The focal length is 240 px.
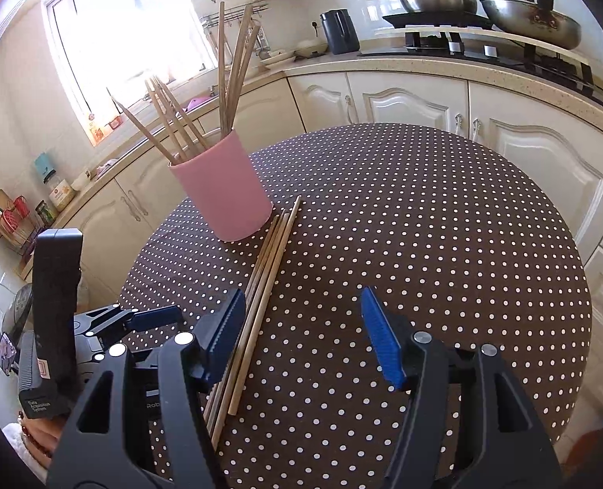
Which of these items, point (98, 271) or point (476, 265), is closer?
point (476, 265)

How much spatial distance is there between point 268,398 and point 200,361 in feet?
0.322

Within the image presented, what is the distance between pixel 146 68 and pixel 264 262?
1622 millimetres

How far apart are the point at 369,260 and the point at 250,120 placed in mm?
942

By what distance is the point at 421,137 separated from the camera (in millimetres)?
298

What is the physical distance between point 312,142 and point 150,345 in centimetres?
37.8

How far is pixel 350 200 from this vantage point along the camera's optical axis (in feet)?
0.830

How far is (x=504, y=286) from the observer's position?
133mm

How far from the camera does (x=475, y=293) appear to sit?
0.464 feet

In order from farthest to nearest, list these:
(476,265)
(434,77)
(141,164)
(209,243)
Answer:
(141,164)
(434,77)
(209,243)
(476,265)

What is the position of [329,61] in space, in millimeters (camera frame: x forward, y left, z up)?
(643, -96, 624)

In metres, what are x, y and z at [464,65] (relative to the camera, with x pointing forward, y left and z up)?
(0.292, -0.328, 0.352)

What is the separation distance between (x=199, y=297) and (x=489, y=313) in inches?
10.06

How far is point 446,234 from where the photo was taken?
18.4 centimetres

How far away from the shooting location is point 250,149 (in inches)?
38.86

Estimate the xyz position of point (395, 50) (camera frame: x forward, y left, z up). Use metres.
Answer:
(0.511, -0.288, 0.585)

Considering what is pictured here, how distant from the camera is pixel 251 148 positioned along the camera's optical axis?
991 mm

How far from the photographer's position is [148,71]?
0.842 meters

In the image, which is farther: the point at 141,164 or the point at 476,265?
the point at 141,164

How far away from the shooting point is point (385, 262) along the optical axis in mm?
188

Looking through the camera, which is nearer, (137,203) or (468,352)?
(468,352)

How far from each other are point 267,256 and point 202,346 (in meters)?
0.158

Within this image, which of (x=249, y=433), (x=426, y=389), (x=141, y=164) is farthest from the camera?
(x=141, y=164)
